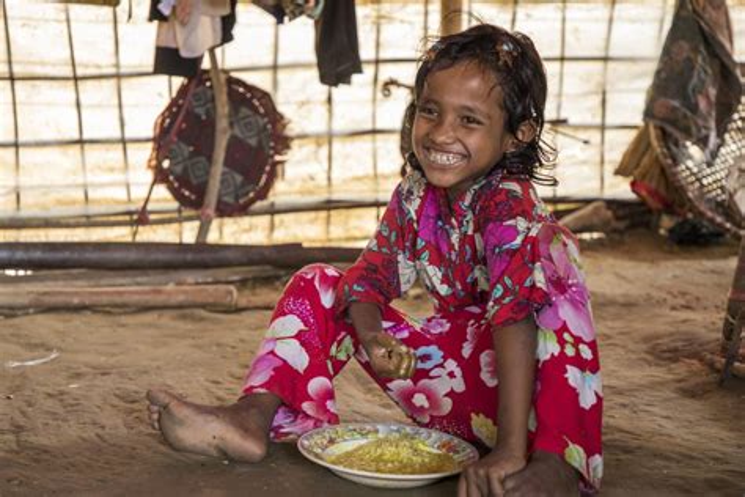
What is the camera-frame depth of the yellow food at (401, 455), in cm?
208.8
